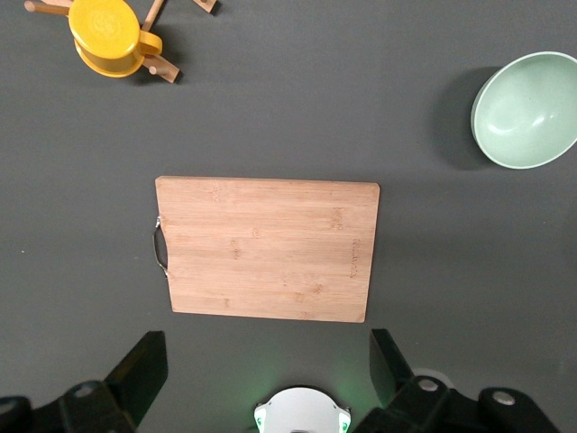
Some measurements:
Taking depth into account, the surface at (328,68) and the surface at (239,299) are 38.2 cm apart.
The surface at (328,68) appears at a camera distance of 46.1 cm.
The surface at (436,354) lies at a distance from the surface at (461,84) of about 44.2 cm.
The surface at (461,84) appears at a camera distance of 45.7 cm.
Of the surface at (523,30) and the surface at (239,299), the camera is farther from the surface at (239,299).
